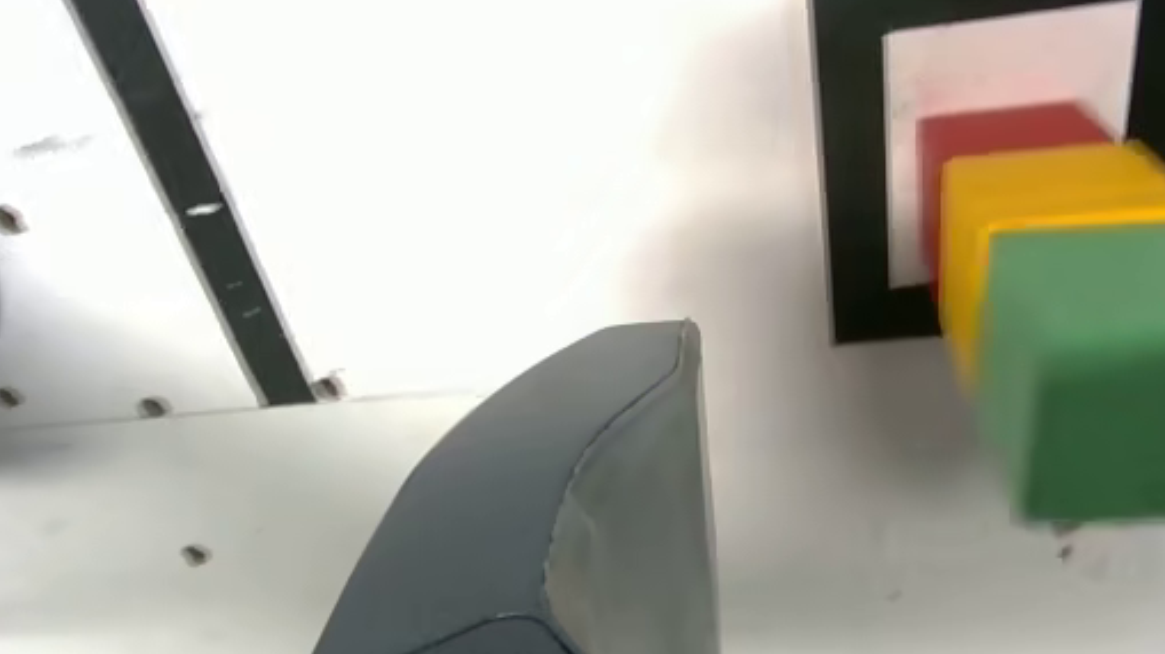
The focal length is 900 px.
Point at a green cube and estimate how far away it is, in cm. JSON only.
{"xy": [1145, 348], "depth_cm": 13.1}
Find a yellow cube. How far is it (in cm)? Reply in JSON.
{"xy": [1065, 188], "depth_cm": 17.8}
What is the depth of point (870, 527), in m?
0.309
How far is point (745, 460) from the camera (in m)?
0.297
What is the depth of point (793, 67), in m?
0.228
